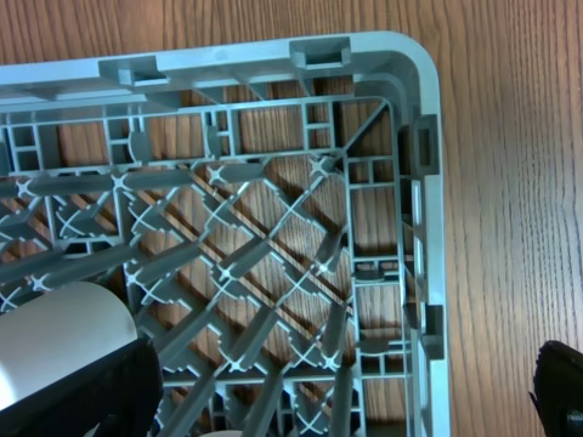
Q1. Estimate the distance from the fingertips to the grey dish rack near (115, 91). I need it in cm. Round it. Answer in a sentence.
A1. The grey dish rack near (115, 91) is located 22 centimeters from the end effector's fingertips.

